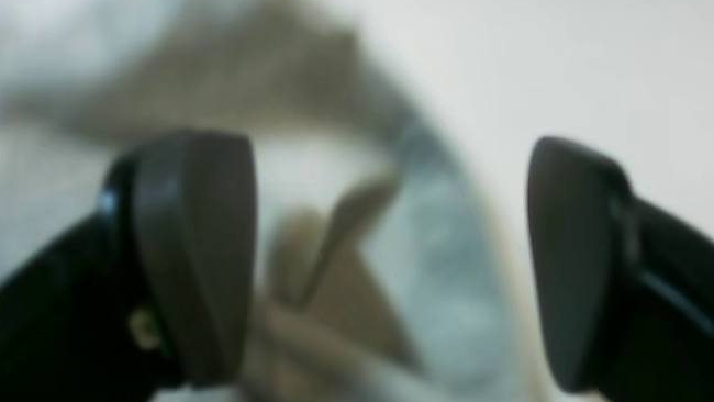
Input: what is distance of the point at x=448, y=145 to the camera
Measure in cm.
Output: 13
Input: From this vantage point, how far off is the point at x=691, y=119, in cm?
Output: 13
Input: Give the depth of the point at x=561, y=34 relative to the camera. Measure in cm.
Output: 14
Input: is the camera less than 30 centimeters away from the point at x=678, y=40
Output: yep
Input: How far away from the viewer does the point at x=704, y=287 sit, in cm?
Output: 7
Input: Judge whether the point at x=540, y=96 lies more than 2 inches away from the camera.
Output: yep
